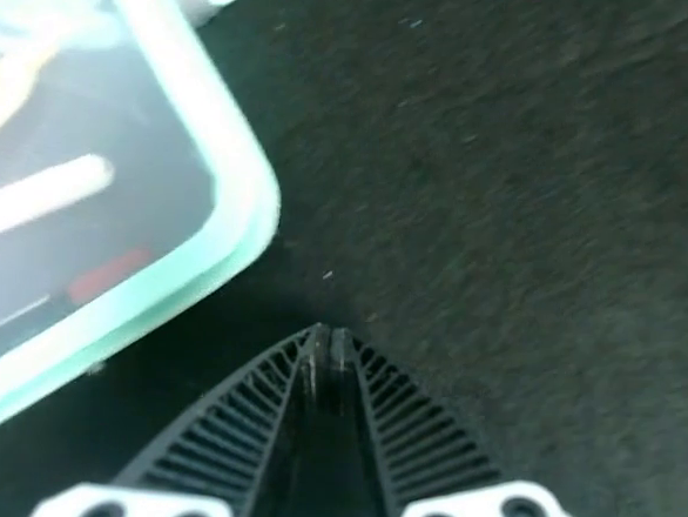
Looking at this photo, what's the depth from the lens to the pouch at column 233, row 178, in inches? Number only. 6
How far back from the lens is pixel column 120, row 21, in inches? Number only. 8
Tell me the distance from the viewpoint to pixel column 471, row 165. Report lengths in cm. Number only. 16
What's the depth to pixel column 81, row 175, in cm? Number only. 18
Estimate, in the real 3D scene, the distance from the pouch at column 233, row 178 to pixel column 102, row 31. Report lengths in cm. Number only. 9
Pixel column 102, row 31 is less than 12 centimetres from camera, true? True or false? false
